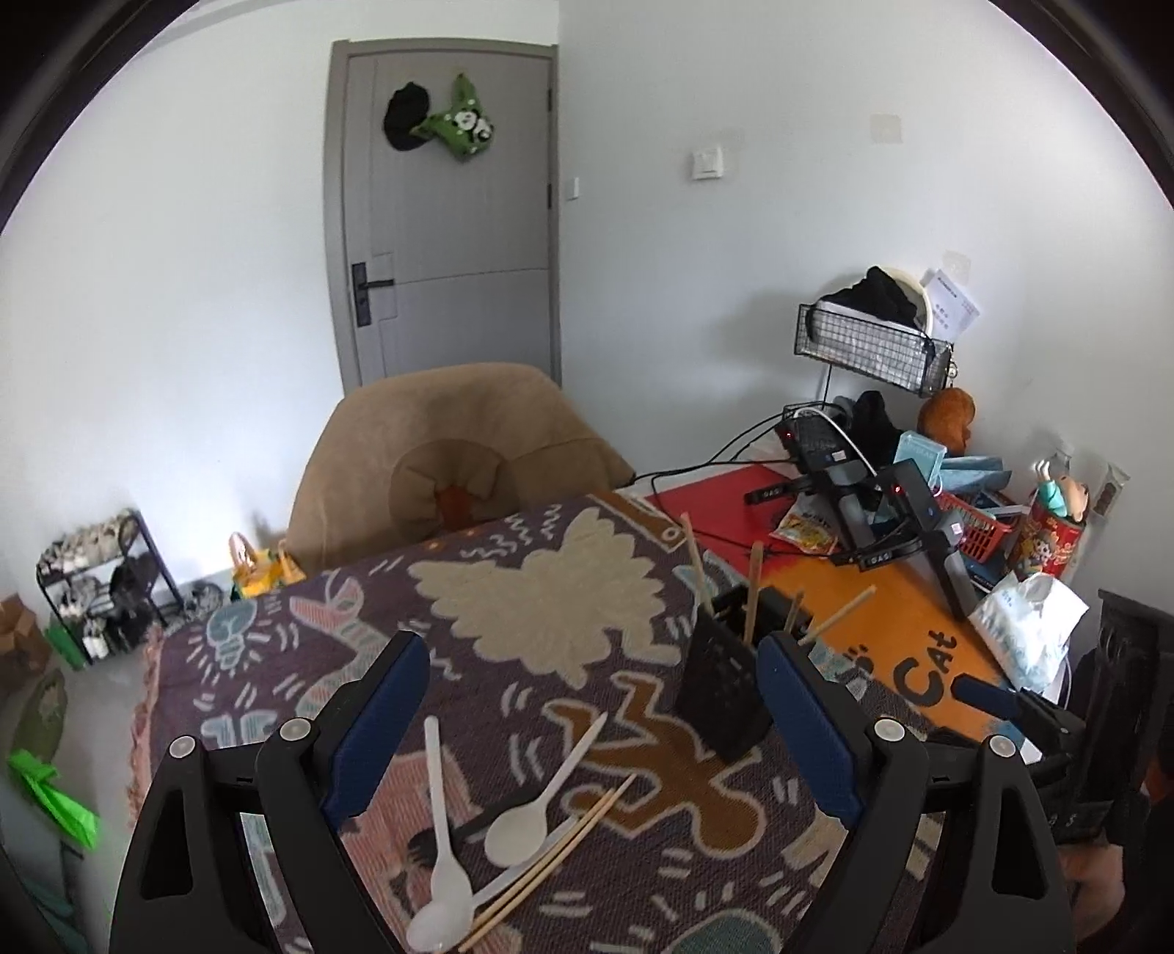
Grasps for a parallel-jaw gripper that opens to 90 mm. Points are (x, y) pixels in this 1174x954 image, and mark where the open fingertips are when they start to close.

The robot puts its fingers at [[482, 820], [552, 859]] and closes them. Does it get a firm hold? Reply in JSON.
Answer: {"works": true}

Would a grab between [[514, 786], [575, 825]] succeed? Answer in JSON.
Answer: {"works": true}

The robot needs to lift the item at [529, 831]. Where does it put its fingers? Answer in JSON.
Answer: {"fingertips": [[535, 779], [572, 797]]}

